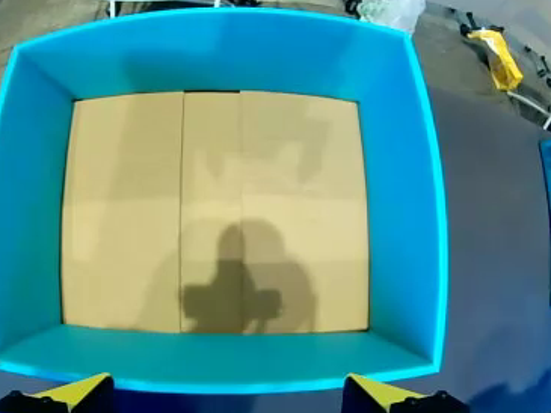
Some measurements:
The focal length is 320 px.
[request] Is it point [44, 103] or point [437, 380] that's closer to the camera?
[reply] point [44, 103]
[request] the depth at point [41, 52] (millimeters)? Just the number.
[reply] 224
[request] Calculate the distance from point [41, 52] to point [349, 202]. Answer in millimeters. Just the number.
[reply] 367
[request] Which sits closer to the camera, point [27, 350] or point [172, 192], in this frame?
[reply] point [27, 350]
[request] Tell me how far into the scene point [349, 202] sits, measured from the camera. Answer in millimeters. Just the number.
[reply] 361
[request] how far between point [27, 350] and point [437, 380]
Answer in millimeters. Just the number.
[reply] 480
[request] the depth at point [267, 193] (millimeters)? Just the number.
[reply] 348
